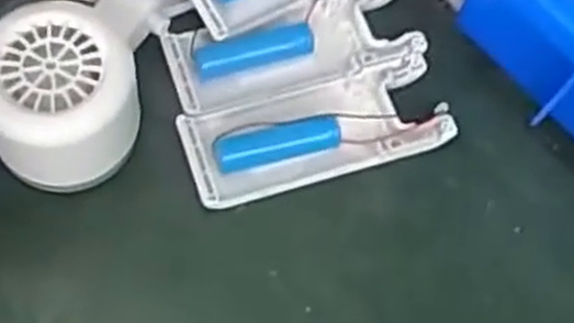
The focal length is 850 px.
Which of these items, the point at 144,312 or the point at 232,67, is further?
the point at 232,67

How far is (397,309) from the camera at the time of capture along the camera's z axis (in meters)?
0.331

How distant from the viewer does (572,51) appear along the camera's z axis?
0.305 meters

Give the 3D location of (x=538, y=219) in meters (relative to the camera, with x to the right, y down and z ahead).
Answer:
(0.098, 0.022, 0.350)

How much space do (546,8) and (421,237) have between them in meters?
0.099

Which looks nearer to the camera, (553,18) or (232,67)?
(553,18)

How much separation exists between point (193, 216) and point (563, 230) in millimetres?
145

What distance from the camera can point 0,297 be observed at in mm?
314

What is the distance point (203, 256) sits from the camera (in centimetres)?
33.1

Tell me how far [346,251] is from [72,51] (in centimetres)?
12.9

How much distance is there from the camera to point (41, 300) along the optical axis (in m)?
0.317

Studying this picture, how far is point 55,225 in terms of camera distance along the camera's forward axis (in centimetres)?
32.7

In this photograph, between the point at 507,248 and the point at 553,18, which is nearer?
the point at 553,18

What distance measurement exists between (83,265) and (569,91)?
7.55 inches

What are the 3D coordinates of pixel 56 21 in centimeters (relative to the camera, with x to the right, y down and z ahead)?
(-8.4, -5.1, 30.2)

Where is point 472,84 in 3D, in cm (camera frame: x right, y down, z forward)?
(7.7, -3.2, 36.3)

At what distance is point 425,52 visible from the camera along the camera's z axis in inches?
14.33

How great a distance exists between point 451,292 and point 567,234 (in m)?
0.053

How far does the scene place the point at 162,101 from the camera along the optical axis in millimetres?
351

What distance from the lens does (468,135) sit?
358 mm

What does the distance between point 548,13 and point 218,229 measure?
0.471 feet
